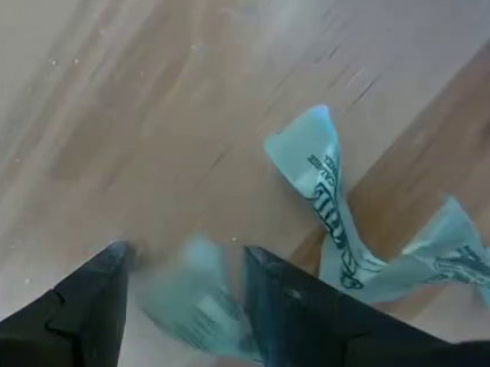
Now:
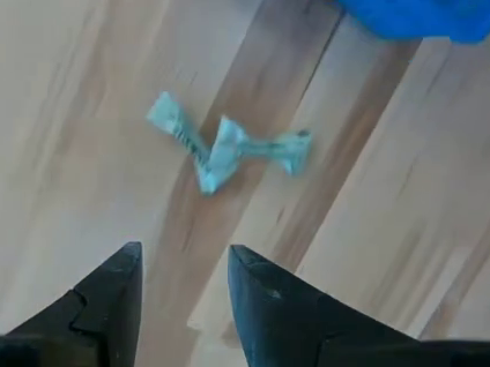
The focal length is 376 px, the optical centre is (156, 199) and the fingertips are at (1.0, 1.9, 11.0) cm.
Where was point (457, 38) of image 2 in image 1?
out of view
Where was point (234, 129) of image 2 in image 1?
[460, 231]
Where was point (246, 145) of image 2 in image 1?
[467, 265]
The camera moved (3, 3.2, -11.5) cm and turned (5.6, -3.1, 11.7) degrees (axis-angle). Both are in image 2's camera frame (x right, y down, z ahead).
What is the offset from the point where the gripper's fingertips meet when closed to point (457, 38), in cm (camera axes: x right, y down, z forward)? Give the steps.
Same point in image 1: out of view, so can't triangulate
Depth ≈ 14.9 cm
Right of the camera ≈ 12.1 cm
Down from the camera ≈ -6.5 cm
From the fingertips = (right, down, depth) − fingertips = (12.1, -6.5, 14.9) − (1.0, 1.9, 11.0) = (11.1, -8.4, 3.9) cm
If I closed now, would that point be between the fingertips? no
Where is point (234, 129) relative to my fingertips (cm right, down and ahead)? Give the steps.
Same point in image 1: (460, 231)
Lens distortion: small
With the camera's turn undone = (460, 231) rotated by (-5.6, 3.1, -11.7) degrees = (501, 202)
Parallax in x = 501 − 234 = 267 px
Pixels from centre = 501 − 156 = 345 px
Depth = (focal length × move right − pixels from centre × move ahead) ÷ parallax = (376 × 3 − 345 × (-11.5)) ÷ 267 = (1128 − (-3967.5)) ÷ 267 = 5095.5 ÷ 267 = 19.1 cm
Right of the camera = (x − centre x) × depth ÷ focal length = (234 − 156) × 19.1 ÷ 376 = 4.0 cm
Down from the camera = (y − centre y) × depth ÷ focal length = (129 − 199) × 19.1 ÷ 376 = -3.6 cm
From the fingertips = (right, down, depth) − fingertips = (4.0, -3.6, 19.1) − (1.0, 1.9, 11.0) = (3.0, -5.5, 8.1) cm
If I closed now, would that point be between the fingertips? no
